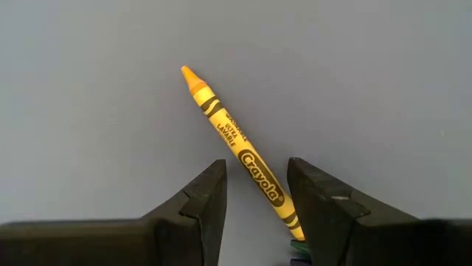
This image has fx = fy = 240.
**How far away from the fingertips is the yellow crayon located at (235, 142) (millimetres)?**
Roughly 20 mm

